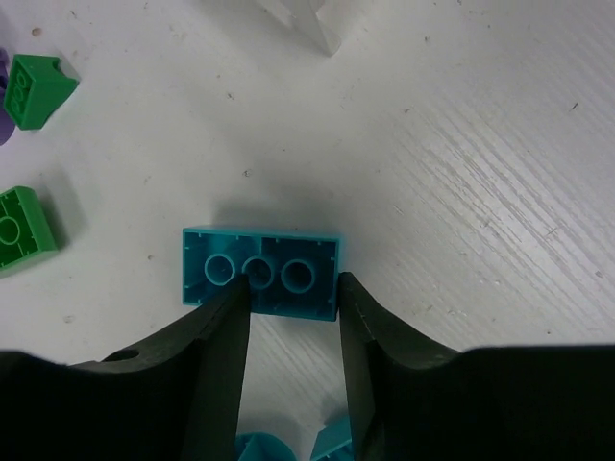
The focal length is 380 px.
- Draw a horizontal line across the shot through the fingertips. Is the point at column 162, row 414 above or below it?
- below
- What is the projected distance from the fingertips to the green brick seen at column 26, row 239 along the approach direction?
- 28 mm
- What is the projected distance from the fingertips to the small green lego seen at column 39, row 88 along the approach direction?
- 77 mm
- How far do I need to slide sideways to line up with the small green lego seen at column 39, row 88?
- left by 115 mm
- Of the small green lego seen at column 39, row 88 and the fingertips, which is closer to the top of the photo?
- the small green lego seen at column 39, row 88
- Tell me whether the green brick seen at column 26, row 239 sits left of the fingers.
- yes
